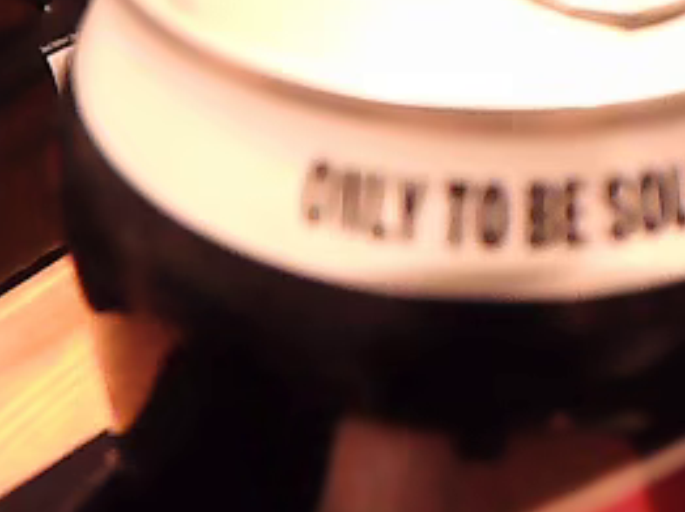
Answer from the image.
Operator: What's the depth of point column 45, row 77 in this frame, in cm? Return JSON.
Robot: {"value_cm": 38.1}
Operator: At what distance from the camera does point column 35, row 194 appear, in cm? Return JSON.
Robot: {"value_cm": 39.4}
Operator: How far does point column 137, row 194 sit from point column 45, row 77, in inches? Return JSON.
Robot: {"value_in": 12.8}
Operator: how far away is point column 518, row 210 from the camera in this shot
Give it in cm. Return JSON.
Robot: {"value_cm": 6.1}
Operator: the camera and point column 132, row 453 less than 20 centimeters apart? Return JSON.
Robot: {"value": true}
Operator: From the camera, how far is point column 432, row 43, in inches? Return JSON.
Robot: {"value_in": 2.5}
